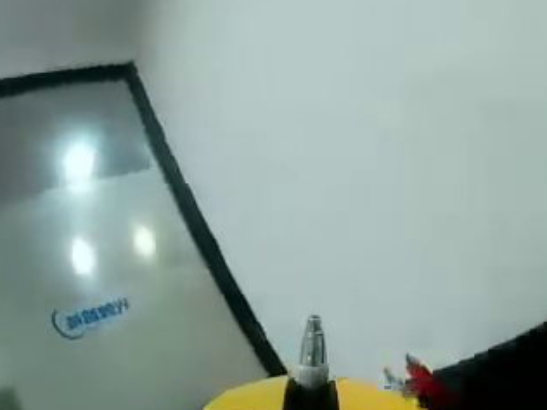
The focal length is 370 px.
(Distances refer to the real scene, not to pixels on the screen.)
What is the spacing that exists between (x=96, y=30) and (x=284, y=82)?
42.32 inches

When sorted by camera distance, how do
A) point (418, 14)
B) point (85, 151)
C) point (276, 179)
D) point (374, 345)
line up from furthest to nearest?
point (85, 151) > point (276, 179) > point (374, 345) > point (418, 14)

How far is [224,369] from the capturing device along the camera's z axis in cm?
101.9

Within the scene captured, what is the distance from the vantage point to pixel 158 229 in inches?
46.83

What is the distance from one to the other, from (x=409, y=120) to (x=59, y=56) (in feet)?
4.739

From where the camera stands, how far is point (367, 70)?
621 millimetres

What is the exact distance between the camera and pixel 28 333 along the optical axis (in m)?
0.820

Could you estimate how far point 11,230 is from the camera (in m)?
0.942

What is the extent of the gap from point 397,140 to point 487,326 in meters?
0.366

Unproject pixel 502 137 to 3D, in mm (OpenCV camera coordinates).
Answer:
(336, -103, 460)

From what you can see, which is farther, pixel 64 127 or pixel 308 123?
pixel 64 127

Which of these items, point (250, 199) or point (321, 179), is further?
point (250, 199)

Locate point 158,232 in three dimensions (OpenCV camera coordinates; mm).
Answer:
(-386, 90, 1184)

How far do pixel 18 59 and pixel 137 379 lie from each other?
1.285 meters

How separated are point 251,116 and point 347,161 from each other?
12.49 inches

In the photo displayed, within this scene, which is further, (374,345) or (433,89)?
(374,345)

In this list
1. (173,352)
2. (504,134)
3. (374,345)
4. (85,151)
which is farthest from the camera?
(85,151)

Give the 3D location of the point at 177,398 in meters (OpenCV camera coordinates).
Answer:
(-0.286, 0.543, 0.914)

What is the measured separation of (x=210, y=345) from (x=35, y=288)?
56.1 centimetres

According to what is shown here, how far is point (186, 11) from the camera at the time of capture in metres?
1.078

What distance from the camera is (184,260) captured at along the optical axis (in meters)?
1.168

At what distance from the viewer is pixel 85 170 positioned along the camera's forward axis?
118.1 centimetres

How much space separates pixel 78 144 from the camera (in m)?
1.219
